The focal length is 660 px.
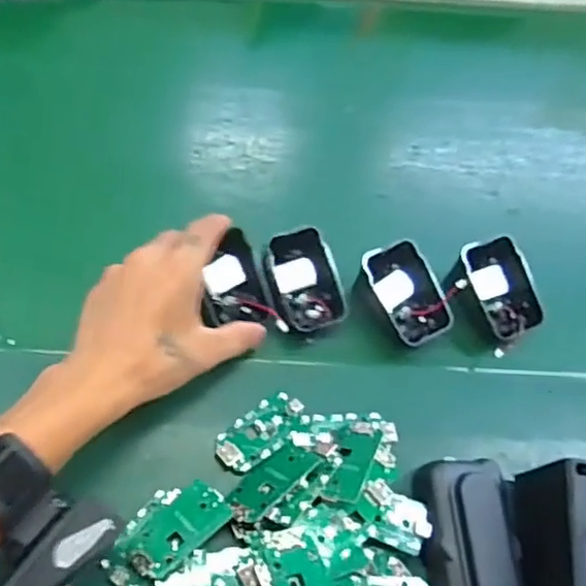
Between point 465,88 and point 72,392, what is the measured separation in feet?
1.963

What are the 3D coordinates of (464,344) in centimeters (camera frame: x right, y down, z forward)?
(11.3, 3.9, 49.7)

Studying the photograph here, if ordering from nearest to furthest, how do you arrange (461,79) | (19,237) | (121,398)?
(121,398) < (19,237) < (461,79)

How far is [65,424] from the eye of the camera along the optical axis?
0.318 metres

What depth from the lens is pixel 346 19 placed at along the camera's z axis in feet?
2.429

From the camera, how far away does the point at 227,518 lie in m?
0.370

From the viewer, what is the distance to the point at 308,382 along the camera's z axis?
46.8 cm

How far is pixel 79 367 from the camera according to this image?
34.5 centimetres

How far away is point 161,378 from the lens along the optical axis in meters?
0.369

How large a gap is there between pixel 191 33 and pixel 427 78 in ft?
0.848

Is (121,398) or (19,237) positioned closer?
(121,398)

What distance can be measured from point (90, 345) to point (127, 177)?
1.194ft

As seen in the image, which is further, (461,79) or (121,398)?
(461,79)

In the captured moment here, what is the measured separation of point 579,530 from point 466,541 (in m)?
0.056

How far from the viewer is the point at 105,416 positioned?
339mm

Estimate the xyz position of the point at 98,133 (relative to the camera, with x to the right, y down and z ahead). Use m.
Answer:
(-0.206, -0.162, 0.673)

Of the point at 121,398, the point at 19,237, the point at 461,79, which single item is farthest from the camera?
the point at 461,79

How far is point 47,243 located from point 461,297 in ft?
1.307

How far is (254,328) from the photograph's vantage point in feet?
1.435

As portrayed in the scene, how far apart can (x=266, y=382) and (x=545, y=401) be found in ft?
0.612

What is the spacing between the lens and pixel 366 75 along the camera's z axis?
77.3 cm

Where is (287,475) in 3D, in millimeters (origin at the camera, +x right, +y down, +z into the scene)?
(-7, 112, 397)
